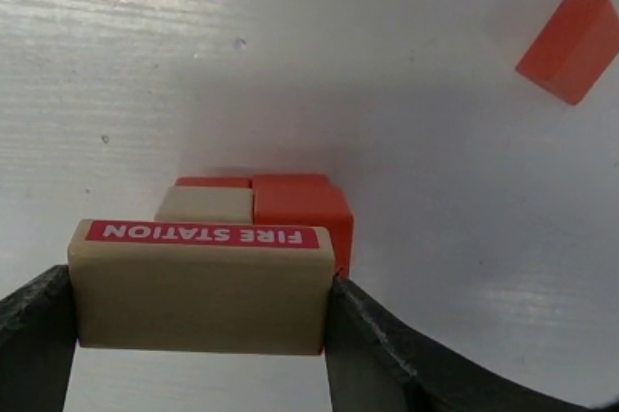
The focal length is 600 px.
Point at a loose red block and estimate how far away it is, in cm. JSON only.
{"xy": [570, 46], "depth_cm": 19.0}
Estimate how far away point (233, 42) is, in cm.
22.0
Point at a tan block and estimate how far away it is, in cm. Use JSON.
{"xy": [196, 284], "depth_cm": 13.7}
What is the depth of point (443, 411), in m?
0.068
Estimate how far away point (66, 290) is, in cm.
13.6
